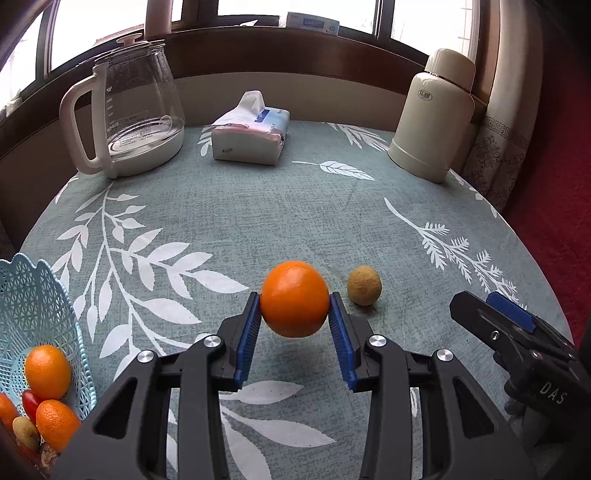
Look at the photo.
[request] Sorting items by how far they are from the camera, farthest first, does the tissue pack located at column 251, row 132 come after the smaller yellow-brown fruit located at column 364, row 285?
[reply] no
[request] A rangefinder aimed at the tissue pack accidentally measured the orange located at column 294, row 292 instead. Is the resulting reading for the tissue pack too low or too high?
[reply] too low
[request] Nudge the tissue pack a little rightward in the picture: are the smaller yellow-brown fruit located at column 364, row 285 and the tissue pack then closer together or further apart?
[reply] closer together
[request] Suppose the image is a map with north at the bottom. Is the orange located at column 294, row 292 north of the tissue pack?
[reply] yes
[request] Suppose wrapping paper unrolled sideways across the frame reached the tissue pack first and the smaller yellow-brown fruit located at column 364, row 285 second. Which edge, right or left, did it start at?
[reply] left
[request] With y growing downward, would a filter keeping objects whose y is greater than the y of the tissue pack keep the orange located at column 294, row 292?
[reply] yes
